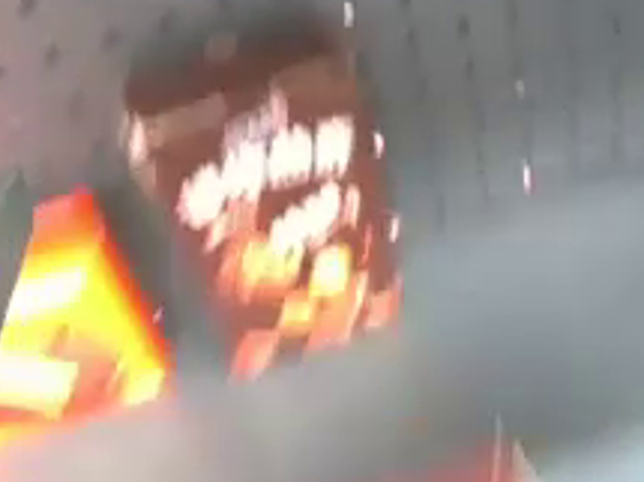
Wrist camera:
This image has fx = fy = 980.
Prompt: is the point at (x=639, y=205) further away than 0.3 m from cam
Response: yep

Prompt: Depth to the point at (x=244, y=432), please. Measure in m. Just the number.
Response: 0.445

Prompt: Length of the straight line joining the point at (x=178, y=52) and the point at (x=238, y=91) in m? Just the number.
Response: 0.040

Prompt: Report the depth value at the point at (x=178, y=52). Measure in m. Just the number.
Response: 0.407

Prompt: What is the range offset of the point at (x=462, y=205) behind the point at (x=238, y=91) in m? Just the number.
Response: 0.124

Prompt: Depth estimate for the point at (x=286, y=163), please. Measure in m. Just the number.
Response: 0.395

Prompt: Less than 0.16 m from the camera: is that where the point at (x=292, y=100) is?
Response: nope

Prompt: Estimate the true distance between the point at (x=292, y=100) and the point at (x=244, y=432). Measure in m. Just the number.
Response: 0.158

